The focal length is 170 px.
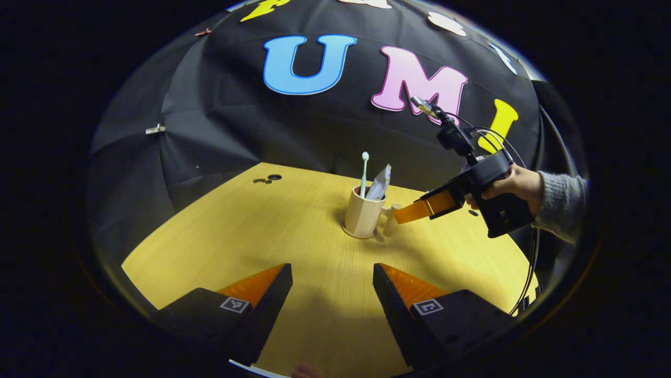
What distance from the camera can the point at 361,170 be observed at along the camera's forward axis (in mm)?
667

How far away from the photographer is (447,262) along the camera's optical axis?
0.305 metres

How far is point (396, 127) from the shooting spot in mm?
532

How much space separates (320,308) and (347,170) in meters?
0.568

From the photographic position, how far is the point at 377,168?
649 millimetres

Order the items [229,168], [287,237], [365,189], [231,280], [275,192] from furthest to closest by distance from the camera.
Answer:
[229,168] → [275,192] → [365,189] → [287,237] → [231,280]

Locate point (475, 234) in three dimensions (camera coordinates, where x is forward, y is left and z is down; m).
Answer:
(0.399, -0.470, 0.155)

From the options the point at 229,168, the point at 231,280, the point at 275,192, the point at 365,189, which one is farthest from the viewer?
the point at 229,168

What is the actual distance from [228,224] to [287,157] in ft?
1.384

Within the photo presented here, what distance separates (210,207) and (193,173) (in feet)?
1.107

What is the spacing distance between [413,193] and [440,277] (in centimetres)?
44.6

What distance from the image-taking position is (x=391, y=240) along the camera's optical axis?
365 millimetres

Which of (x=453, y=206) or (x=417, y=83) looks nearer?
(x=453, y=206)

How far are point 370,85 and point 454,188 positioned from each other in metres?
0.469

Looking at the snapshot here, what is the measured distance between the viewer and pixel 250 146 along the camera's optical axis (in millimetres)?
616

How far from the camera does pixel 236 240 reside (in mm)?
281

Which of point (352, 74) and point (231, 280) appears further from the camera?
point (352, 74)

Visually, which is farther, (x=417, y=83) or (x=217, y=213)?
(x=417, y=83)

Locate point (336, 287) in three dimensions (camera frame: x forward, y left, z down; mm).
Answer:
(234, -3, 174)

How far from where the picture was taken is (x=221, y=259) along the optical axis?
229mm

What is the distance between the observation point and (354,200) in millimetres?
344

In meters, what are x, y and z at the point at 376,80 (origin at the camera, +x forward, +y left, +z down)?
(0.429, -0.140, -0.427)

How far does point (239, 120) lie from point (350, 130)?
0.444 metres
